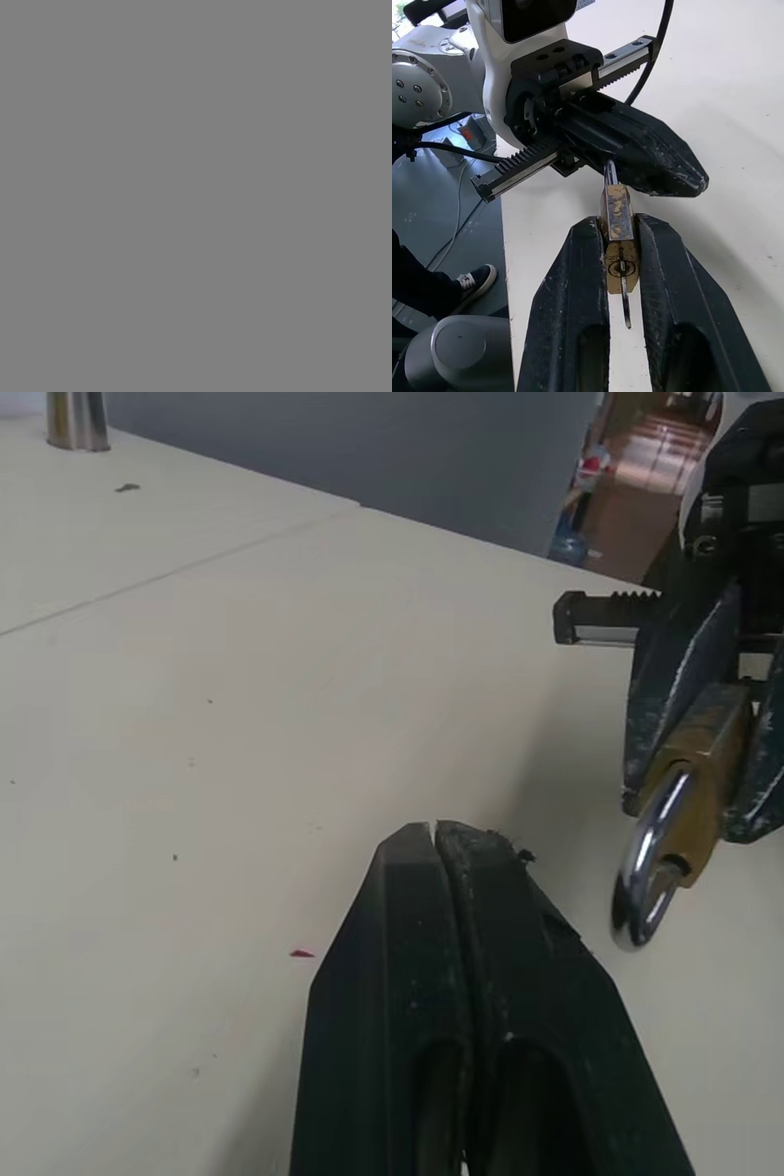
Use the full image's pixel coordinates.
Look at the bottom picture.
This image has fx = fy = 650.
Q: What's the distance to pixel (293, 557) from the camera position in inches?
A: 17.7
Q: What's the distance to pixel (518, 987) from the camera position in inches?
A: 2.4
Q: What's the distance to pixel (717, 666) from the camera position in inches?
A: 4.4
Q: What's the distance to pixel (682, 878) from the camera position in inches?
A: 4.1
Q: What's the distance to pixel (436, 777) from the camera position in inches?
A: 10.5
